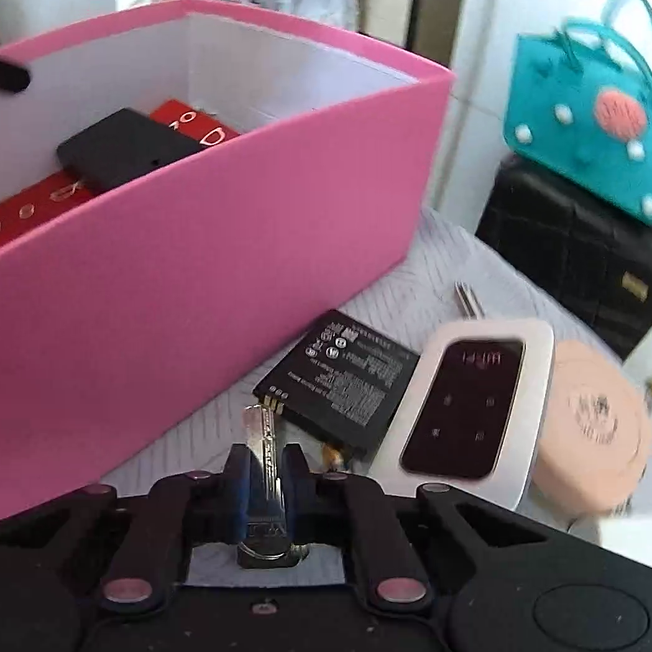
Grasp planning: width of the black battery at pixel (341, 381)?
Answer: About 0.051 m.
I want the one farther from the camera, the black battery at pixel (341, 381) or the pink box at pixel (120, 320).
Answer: The black battery.
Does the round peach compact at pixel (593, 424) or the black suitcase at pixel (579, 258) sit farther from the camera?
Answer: The black suitcase.
